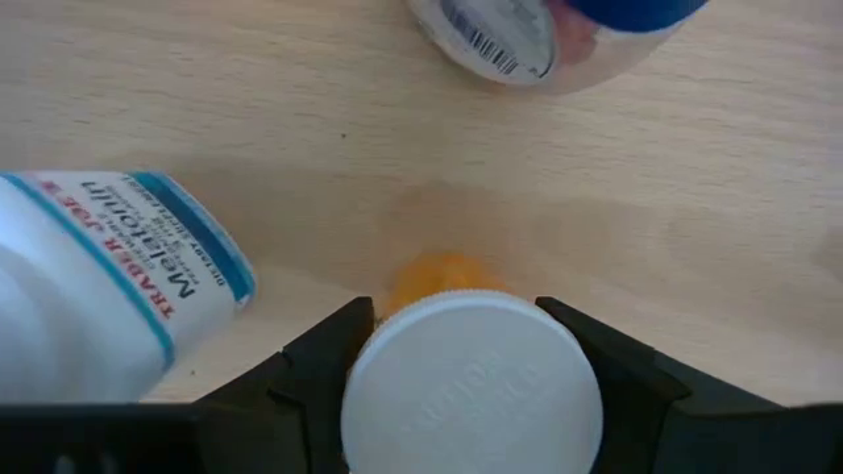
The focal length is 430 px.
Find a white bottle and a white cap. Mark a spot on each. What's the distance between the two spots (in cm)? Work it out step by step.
White bottle: at (127, 277), depth ≈ 8.1 cm
White cap: at (472, 400), depth ≈ 7.6 cm
Gap in the image plane ≈ 6.9 cm
Depth gap = 8.1 - 7.6 = 0.5 cm
Straight-line distance = √(gap in the image plane² + depth gap²) = √(6.9² + 0.5²) = 6.9 cm
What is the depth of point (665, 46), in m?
0.13
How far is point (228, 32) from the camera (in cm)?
12.8
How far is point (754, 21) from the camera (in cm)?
13.0
